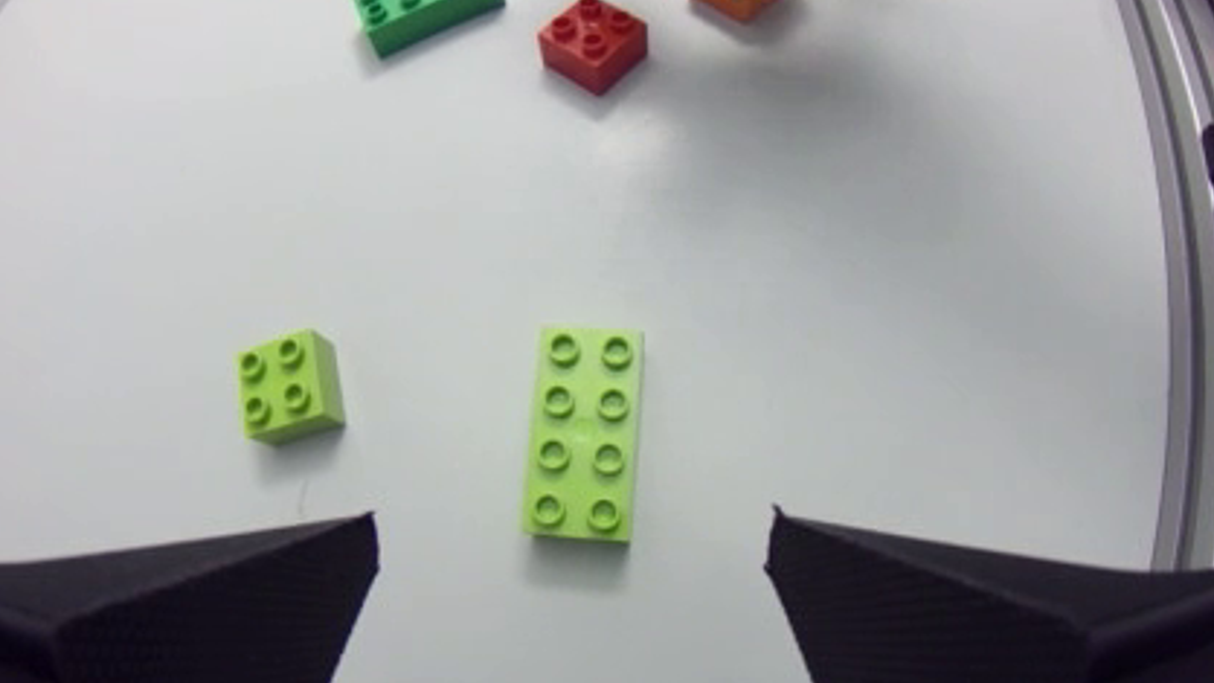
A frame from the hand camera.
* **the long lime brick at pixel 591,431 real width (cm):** 3.1
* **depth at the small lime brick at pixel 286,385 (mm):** 204
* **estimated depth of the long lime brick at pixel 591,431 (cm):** 19.1
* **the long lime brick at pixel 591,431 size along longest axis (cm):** 6.2
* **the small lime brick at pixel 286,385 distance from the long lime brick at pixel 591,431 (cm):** 10.1
